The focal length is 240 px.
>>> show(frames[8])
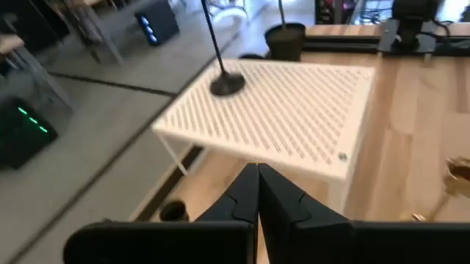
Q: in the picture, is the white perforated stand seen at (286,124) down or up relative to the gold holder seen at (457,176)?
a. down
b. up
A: b
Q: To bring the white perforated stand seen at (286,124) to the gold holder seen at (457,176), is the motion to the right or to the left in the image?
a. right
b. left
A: a
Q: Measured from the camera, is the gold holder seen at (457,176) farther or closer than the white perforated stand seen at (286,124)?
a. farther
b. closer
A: b
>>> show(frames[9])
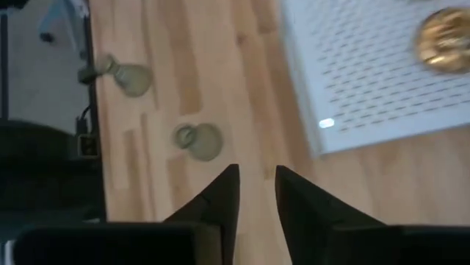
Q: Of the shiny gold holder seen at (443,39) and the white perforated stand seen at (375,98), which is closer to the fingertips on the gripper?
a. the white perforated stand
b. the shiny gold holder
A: a
